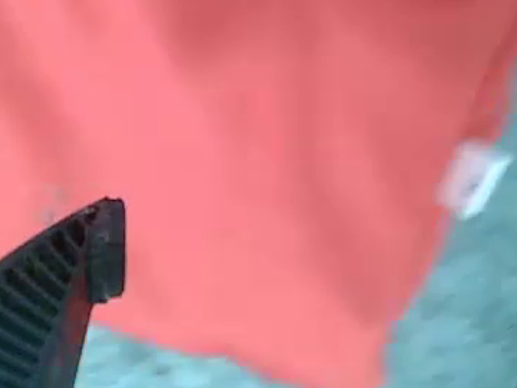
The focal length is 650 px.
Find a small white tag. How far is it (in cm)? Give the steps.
Position in the image: (471, 174)
Edge pixels: (451, 213), (490, 147)
Span in pixels = sqrt((490 - 451)^2 + (213 - 147)^2) = 77 px
True span ≈ 2.2 cm
Distance from the camera = focal length * true span / span in pixels = 650 * 2.2 / 77 = 18.6 cm
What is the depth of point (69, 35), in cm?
18.0
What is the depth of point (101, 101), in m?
0.186
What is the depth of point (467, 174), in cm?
18.5
